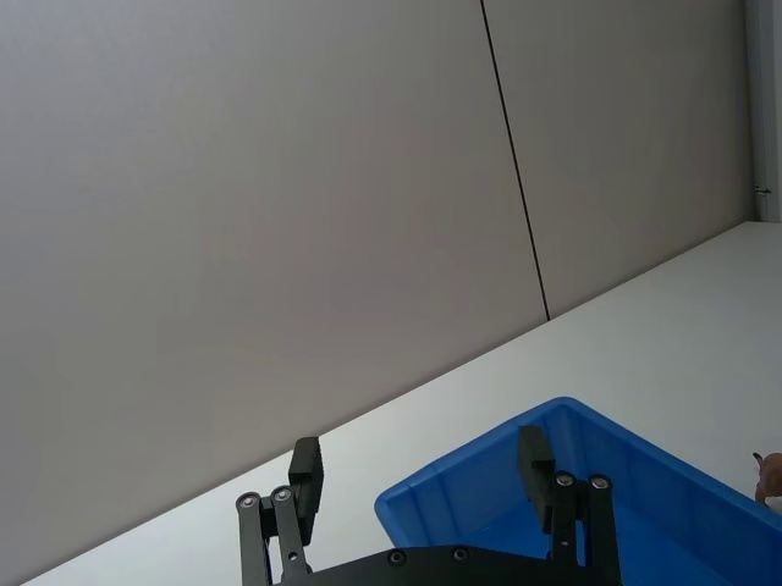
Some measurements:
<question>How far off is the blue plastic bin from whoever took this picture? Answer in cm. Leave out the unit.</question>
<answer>30.0</answer>
